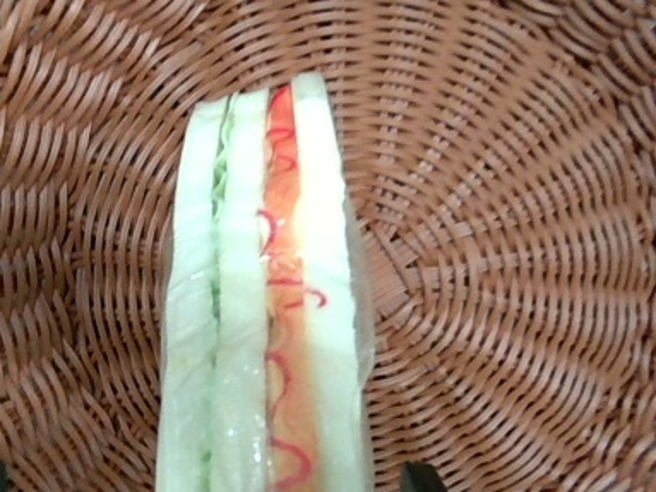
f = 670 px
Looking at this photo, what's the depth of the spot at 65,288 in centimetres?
24.3 cm
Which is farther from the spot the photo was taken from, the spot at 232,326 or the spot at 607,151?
the spot at 607,151
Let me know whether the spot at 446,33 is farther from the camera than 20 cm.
yep
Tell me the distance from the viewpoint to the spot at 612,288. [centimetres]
25.4 cm
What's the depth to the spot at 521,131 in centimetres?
24.4 cm
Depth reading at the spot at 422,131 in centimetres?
24.5 cm
